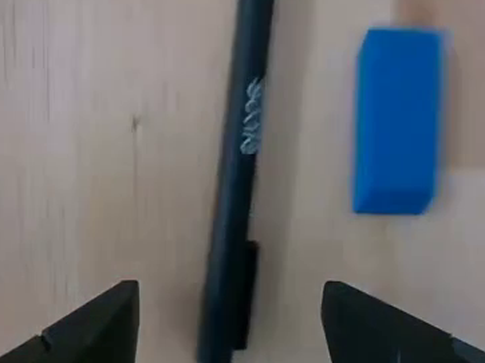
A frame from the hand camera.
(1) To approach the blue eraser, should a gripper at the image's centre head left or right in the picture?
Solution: Right.
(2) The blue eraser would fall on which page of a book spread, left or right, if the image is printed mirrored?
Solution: Left.
